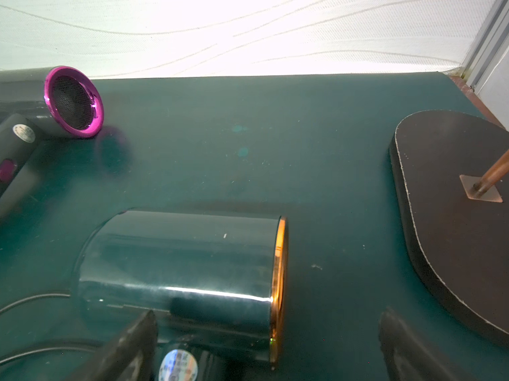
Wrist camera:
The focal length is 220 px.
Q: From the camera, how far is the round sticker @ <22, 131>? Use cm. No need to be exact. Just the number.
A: 25
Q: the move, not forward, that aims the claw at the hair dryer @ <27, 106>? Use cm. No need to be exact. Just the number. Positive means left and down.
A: +27, -6
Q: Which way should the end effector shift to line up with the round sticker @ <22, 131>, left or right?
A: left
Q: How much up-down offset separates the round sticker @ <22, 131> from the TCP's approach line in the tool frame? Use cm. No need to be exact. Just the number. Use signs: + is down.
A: -4
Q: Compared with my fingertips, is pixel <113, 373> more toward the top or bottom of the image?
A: bottom
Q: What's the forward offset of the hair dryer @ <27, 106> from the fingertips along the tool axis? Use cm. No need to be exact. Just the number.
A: 21
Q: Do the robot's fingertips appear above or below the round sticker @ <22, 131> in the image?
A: below
